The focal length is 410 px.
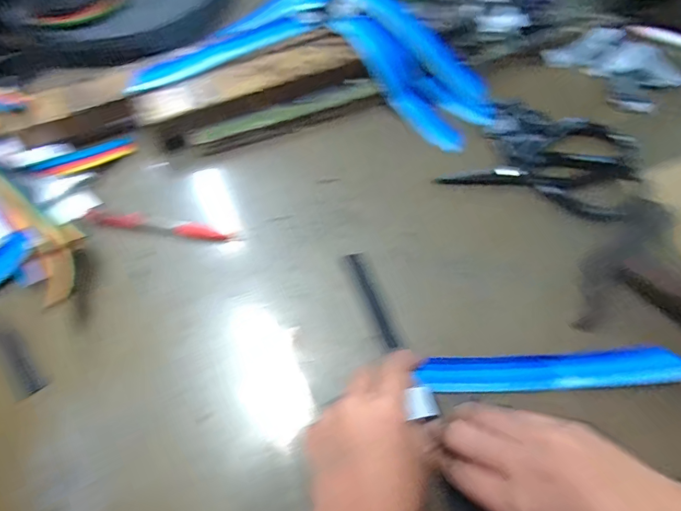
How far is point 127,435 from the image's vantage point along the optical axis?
28.4 cm

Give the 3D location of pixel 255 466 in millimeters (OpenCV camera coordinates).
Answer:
(-63, 153, 293)

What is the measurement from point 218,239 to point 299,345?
0.383 feet

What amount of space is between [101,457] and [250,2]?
45.1 centimetres

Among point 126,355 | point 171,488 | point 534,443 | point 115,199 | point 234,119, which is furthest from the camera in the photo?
point 234,119

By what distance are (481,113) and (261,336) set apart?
30.3 centimetres

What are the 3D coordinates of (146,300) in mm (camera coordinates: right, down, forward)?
(-158, 37, 324)

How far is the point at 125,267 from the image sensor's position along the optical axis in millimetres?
327

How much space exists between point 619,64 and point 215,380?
0.51 meters

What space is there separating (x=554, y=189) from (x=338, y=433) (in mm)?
295

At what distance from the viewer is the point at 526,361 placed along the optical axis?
1.072 ft

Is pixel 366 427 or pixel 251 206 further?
pixel 251 206

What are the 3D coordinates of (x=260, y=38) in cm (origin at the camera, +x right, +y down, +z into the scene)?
(-7.8, -20.6, 39.7)

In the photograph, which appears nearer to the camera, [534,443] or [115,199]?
[534,443]

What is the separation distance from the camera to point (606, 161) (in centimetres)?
40.4

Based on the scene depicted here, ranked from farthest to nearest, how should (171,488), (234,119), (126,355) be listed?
(234,119)
(126,355)
(171,488)

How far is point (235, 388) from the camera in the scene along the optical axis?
0.31 meters

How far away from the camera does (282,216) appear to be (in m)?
0.37

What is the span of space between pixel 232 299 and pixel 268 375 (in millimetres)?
69

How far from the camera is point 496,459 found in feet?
0.78

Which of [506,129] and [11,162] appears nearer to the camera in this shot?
[11,162]

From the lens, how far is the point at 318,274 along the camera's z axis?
1.141 feet

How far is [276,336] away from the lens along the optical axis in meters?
0.33
